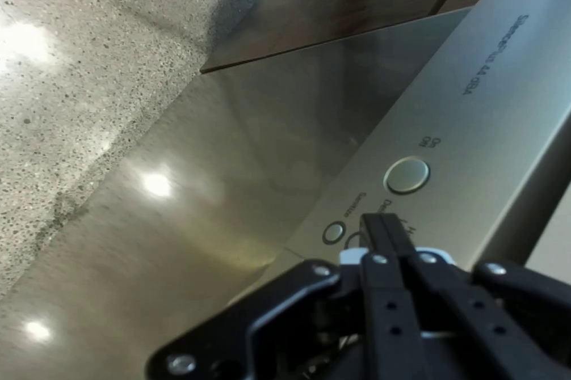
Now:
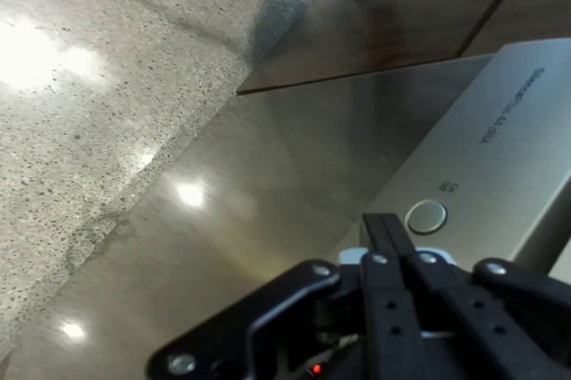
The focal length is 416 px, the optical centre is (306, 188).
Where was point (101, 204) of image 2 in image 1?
[57, 193]
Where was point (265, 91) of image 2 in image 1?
[231, 67]
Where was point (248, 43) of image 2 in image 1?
[212, 21]
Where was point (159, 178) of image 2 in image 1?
[120, 164]
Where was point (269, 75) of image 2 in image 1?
[235, 50]
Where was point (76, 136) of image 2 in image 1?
[26, 120]
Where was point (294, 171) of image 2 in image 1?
[261, 144]
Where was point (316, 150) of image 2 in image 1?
[284, 121]
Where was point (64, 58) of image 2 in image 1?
[9, 35]
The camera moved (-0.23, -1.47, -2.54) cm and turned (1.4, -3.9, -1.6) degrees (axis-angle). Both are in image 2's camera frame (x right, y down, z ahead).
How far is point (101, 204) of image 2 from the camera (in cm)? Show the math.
Match in image 1: (57, 193)
Lens distortion: small
With the camera's turn undone = (57, 193) rotated by (-1.4, 3.9, 1.6) degrees = (94, 196)
Parallax in y = 196 - 204 = -8 px, too small to triangulate
Depth ≈ 83.6 cm
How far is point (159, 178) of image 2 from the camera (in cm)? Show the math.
Match in image 1: (120, 164)
Lens distortion: small
With the camera's turn undone = (120, 164) rotated by (-1.4, 3.9, 1.6) degrees = (154, 170)
Parallax in y = 170 - 178 = -8 px, too small to triangulate
Depth ≈ 84.3 cm
